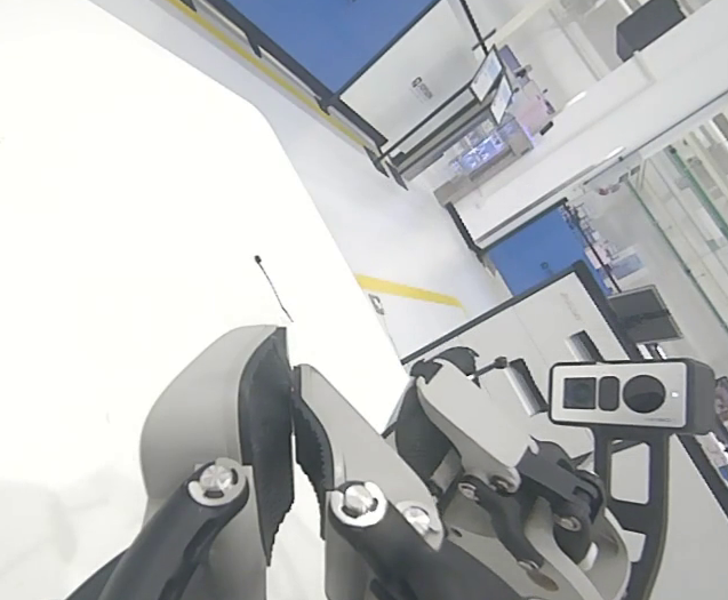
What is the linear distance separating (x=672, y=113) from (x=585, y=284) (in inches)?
106.74

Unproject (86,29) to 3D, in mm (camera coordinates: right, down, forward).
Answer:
(-239, -233, 444)

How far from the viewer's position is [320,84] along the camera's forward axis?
3.25 meters

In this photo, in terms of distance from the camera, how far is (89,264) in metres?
0.31

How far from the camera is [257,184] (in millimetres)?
585

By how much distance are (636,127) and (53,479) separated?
3.95 m

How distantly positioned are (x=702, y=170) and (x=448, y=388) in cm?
501.6

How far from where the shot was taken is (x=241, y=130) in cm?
62.0

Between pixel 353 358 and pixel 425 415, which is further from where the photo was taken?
pixel 353 358

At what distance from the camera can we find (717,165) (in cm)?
438.1

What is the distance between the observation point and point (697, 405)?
253mm

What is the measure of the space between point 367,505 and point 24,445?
0.20m

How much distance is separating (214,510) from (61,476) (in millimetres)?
187

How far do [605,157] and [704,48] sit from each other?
0.70 m

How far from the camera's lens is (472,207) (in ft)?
13.92

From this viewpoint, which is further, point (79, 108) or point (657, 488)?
point (79, 108)

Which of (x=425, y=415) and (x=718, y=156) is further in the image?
(x=718, y=156)

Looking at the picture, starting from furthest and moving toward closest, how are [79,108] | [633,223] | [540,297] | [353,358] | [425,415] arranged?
[633,223] > [540,297] > [353,358] > [79,108] > [425,415]

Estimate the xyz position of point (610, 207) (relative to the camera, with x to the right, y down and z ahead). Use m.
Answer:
(1.938, -0.711, 4.613)

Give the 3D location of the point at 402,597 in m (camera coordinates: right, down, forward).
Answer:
(0.006, 0.044, 0.074)

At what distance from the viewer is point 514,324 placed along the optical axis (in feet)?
4.62

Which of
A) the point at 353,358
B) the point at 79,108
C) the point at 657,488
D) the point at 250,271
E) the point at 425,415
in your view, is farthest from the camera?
the point at 353,358

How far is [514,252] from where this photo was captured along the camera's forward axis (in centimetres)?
441.5
